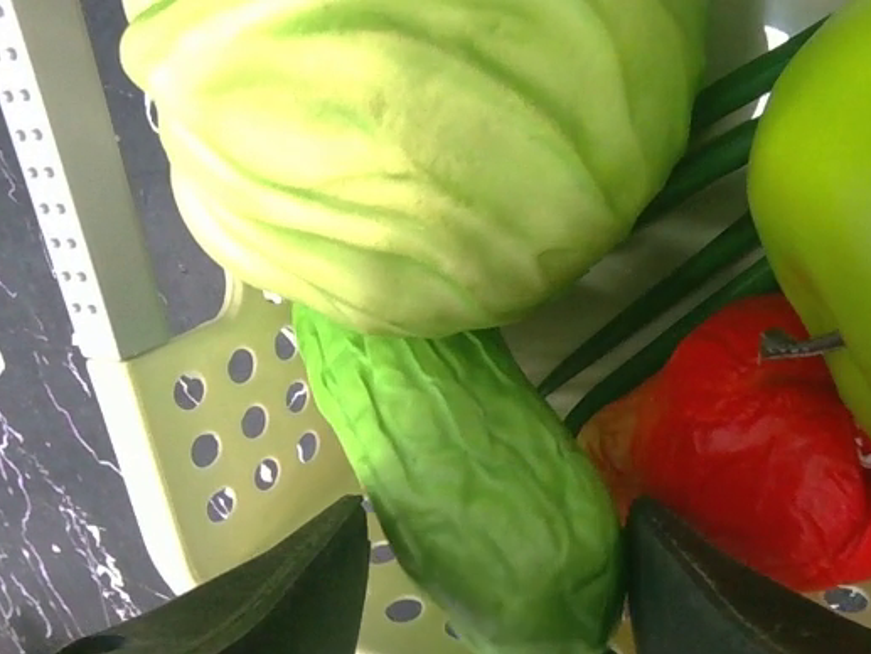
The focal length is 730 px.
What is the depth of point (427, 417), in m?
0.122
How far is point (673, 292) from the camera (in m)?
0.170
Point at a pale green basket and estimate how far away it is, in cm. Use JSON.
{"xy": [177, 391], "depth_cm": 15.7}
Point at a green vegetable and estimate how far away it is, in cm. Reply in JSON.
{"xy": [484, 487], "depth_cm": 12.0}
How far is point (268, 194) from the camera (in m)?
0.104
